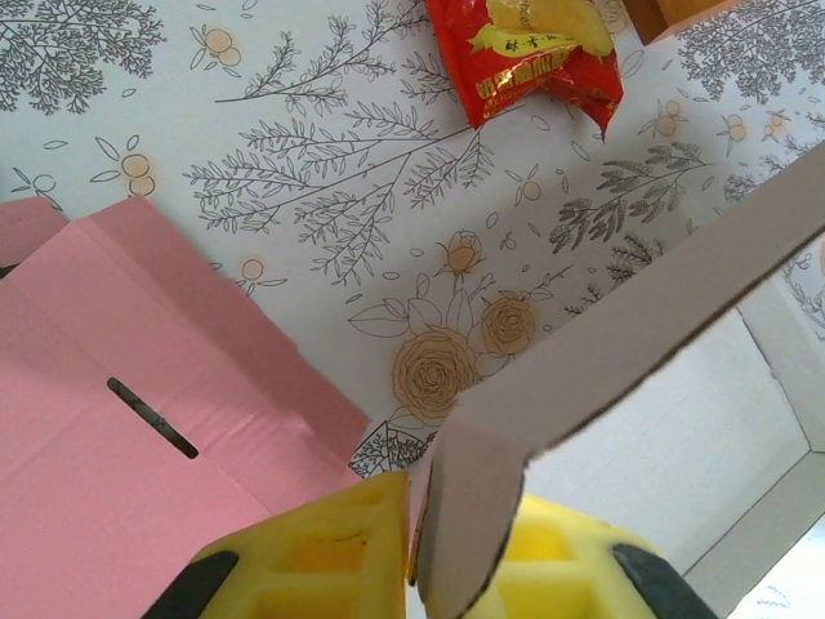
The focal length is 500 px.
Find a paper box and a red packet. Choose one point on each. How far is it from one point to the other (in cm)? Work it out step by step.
Paper box: at (110, 508), depth ≈ 16.8 cm
Red packet: at (505, 48), depth ≈ 19.9 cm
Difference across the image ≈ 22.1 cm
Depth difference = 19.9 − 16.8 = 3.1 cm
Total distance = √(difference across the image² + depth difference²) = √(22.1² + 3.1²) = 22.3 cm
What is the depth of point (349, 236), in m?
0.214
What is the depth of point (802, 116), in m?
0.289
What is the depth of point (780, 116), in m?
0.285
